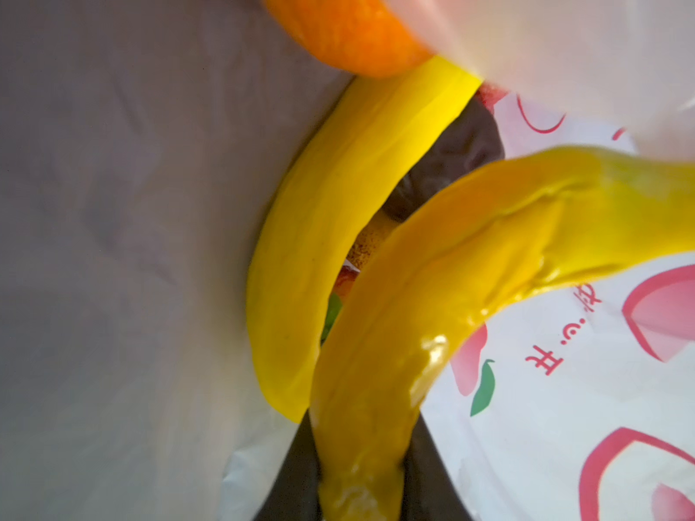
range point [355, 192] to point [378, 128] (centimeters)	2.0
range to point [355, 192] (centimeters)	9.5
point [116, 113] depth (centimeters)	5.3
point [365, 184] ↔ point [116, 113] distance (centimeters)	6.3
